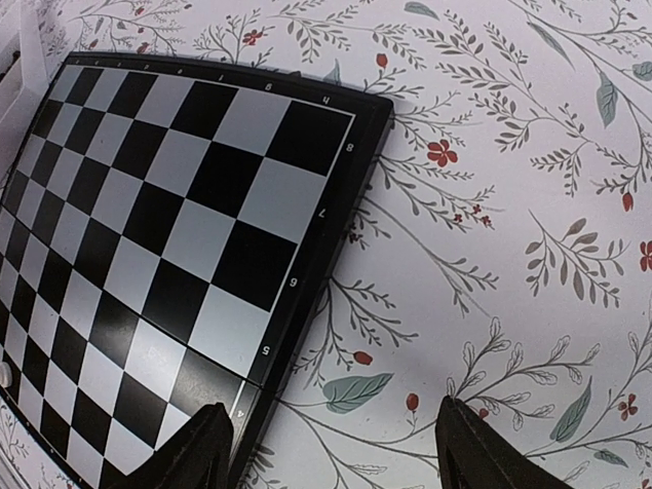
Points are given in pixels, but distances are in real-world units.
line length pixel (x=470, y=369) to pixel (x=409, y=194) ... 85 mm
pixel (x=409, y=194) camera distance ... 158 mm
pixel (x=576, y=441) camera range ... 123 mm
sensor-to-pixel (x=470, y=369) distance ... 141 mm
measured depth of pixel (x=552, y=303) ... 137 mm
